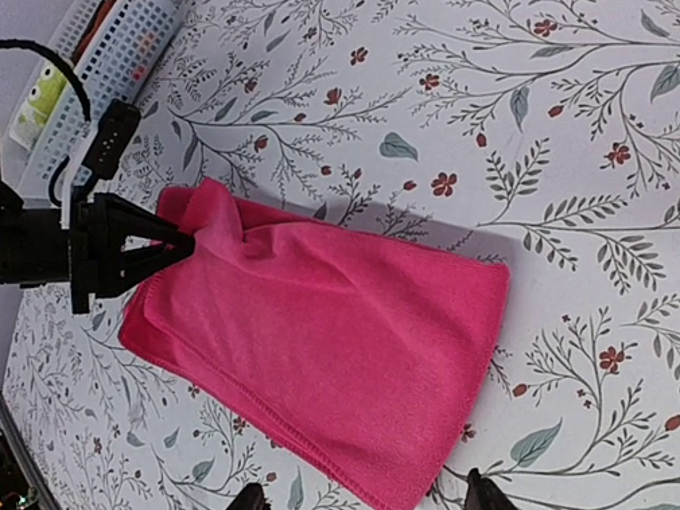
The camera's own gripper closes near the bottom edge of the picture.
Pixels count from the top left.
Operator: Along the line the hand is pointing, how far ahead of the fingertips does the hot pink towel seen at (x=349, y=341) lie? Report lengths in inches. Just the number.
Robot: 6.4
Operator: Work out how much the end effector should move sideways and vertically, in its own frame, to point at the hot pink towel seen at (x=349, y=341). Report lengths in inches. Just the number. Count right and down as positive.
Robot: -0.3, 2.6
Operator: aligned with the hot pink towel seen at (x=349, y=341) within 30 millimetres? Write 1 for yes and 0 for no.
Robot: 0
